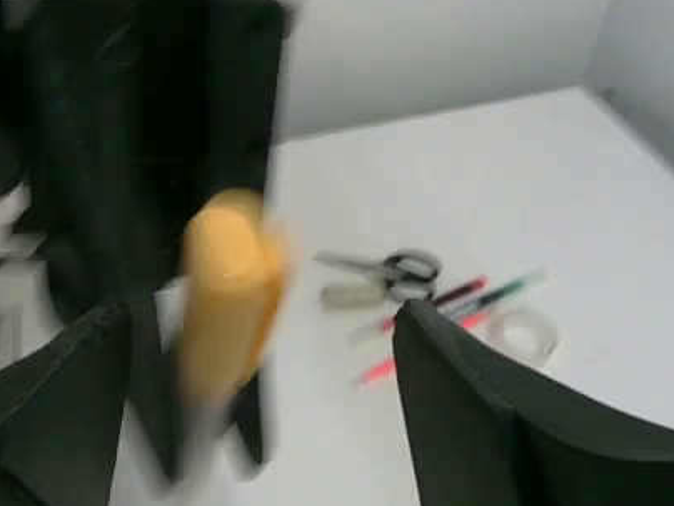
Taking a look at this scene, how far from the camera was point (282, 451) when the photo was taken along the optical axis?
1.649 feet

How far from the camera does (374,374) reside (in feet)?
1.806

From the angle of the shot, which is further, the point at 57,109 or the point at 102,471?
the point at 57,109

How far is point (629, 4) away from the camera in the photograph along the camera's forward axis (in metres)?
0.851

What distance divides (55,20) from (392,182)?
58.0cm

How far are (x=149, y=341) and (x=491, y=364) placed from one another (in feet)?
0.265

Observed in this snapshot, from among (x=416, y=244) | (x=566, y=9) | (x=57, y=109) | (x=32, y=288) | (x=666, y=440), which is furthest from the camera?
(x=566, y=9)

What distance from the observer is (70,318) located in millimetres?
185

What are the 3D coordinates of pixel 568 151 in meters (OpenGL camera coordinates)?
(0.258, 0.115, -0.759)

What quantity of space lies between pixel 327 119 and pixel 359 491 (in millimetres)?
511

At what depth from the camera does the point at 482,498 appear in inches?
3.73

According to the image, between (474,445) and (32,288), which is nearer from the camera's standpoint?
(474,445)

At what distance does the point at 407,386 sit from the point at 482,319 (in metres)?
0.467

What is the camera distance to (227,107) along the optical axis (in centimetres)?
16.4

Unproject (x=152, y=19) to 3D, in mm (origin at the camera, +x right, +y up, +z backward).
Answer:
(-45, 58, -155)

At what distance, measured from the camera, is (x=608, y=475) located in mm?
61

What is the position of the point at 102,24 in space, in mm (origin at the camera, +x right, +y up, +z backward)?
(-54, 53, -145)

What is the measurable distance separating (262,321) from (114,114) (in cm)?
6.5

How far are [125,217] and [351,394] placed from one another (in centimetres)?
41.0

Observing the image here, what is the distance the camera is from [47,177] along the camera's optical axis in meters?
0.169

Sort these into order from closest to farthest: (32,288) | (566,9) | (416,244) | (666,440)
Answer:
(666,440) < (32,288) < (416,244) < (566,9)

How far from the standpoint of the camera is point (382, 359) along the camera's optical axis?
56.2cm

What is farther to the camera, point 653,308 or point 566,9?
point 566,9
